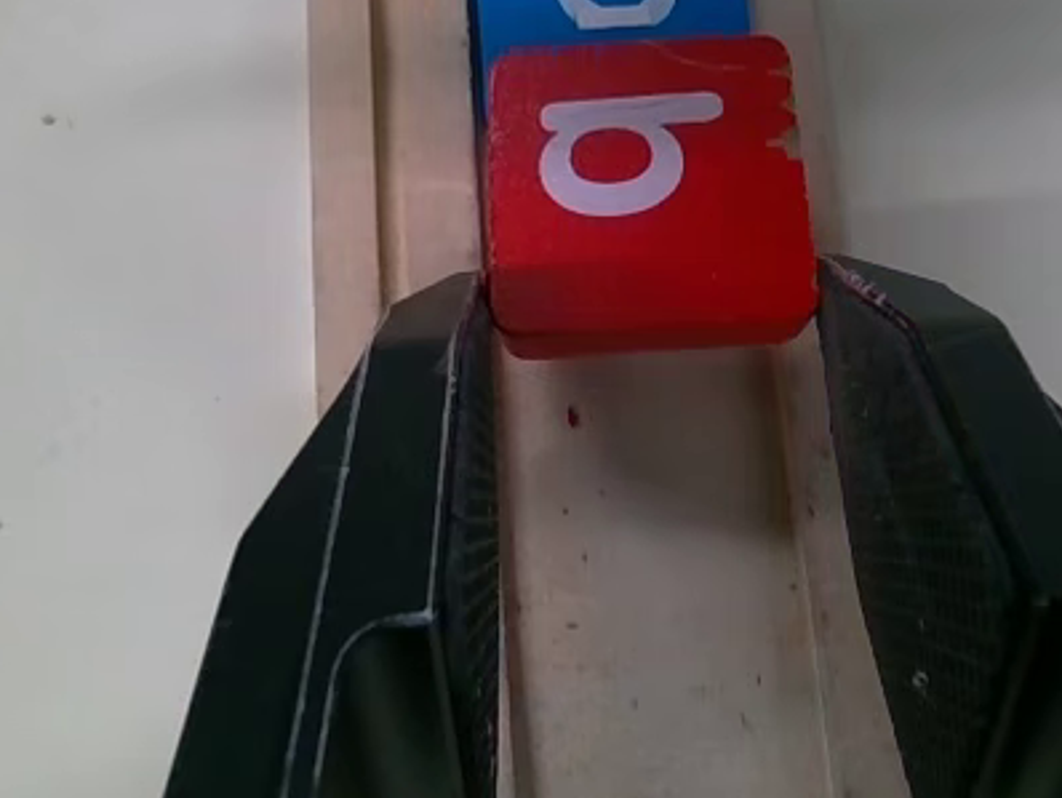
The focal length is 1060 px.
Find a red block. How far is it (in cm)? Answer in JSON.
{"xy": [644, 169], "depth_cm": 10.0}
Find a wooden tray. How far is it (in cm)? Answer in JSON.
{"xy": [697, 729], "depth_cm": 10.8}
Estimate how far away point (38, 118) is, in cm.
13.0
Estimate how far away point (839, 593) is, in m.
0.112
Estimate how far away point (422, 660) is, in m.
0.061
